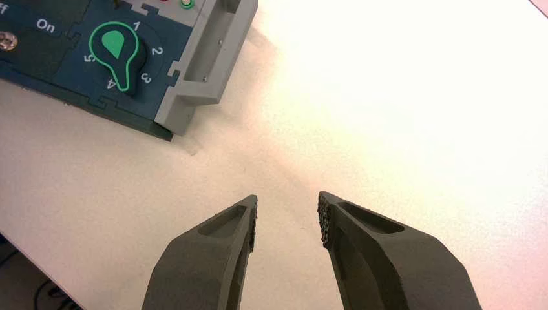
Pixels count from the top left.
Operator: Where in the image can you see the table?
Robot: (362,143)
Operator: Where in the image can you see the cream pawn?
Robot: can't see any cream pawn
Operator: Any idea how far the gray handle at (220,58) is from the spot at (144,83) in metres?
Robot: 0.076
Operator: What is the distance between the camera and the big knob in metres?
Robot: 0.238
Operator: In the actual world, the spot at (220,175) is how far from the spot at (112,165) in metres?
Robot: 0.130
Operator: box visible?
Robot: yes
